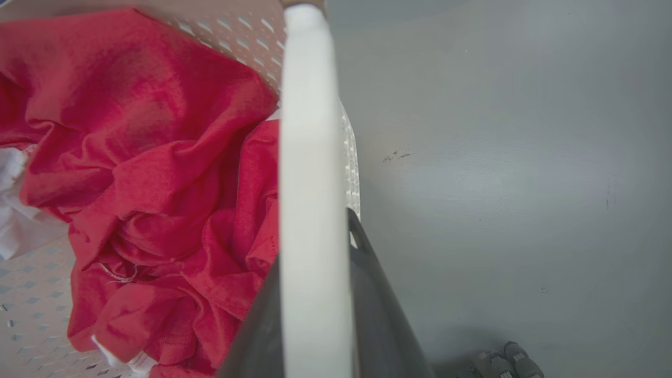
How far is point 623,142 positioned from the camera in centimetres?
28.0

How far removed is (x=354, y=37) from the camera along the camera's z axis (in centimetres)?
34.3

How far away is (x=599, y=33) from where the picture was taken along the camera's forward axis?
28.2cm

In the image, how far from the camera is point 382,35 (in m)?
0.33

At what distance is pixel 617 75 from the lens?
10.93 inches

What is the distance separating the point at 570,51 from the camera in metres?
0.29

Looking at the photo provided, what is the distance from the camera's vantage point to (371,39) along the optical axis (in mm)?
338
